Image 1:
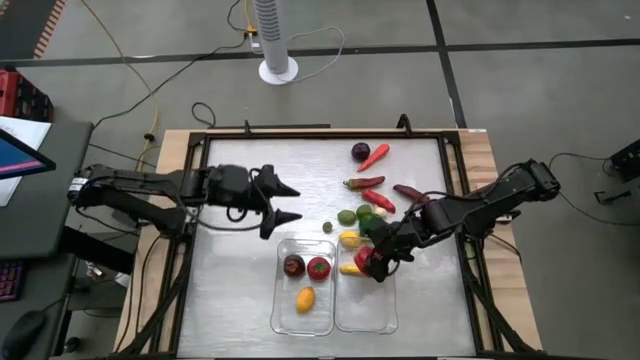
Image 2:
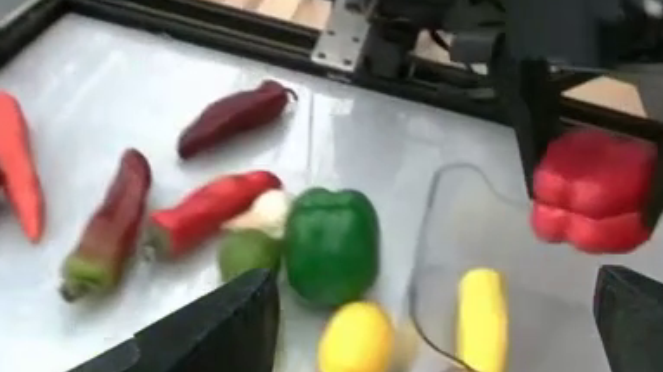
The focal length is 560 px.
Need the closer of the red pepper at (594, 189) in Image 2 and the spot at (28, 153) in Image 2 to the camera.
The red pepper at (594, 189) in Image 2.
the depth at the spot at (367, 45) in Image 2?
64.3 centimetres.
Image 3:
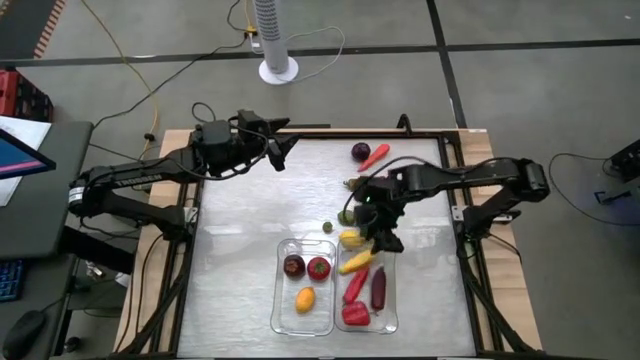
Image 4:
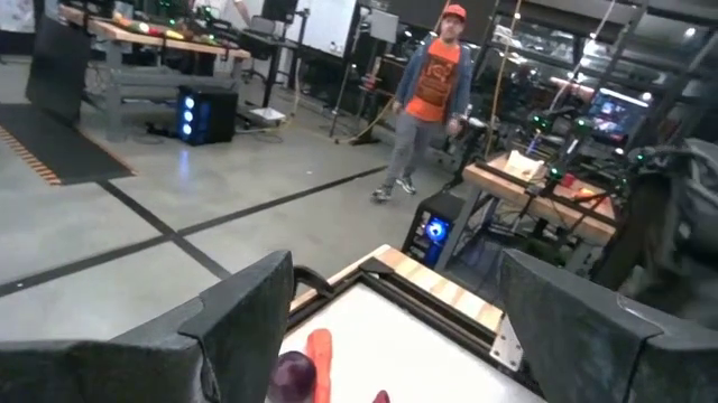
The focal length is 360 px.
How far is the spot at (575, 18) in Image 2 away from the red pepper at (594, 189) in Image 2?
9.0 centimetres.
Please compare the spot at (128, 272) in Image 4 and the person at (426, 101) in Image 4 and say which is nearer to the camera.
The spot at (128, 272) in Image 4.
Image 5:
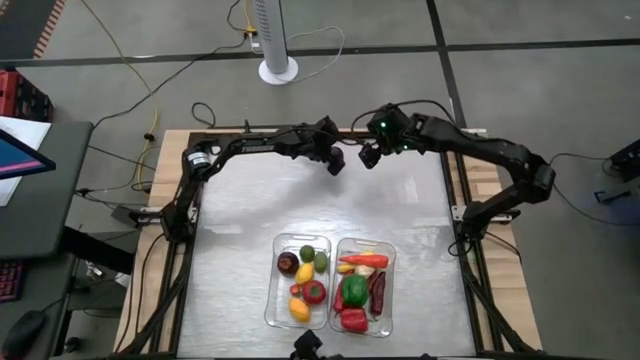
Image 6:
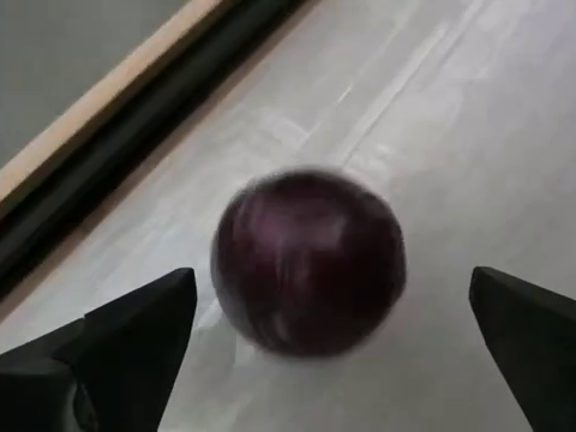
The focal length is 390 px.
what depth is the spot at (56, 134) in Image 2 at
52.4 centimetres.
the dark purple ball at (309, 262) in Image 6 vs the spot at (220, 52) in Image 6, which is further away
The spot at (220, 52) in Image 6.
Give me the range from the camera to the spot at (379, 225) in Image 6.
12.6 centimetres.
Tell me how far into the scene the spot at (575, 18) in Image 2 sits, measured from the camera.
23.9 centimetres.
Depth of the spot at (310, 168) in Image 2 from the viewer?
54.5 centimetres.
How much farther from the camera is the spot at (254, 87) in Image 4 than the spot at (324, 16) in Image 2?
444.1 centimetres.
